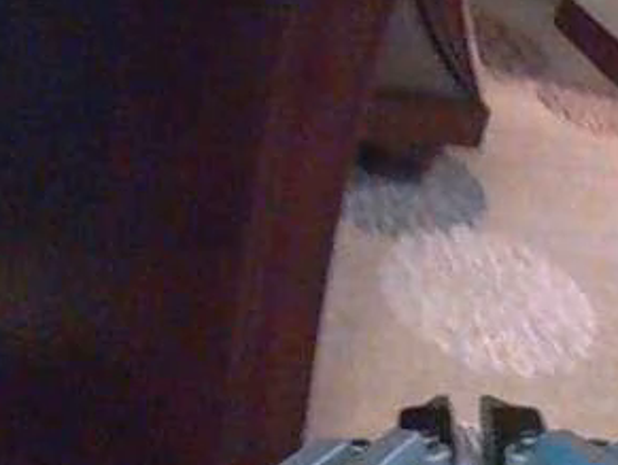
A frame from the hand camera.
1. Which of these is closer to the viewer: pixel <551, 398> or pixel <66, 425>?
Pixel <66, 425>.
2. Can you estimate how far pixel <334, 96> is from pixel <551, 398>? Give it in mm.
~625 millimetres.
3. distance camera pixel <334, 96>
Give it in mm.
~515 millimetres.
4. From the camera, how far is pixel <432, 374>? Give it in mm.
~990 millimetres.
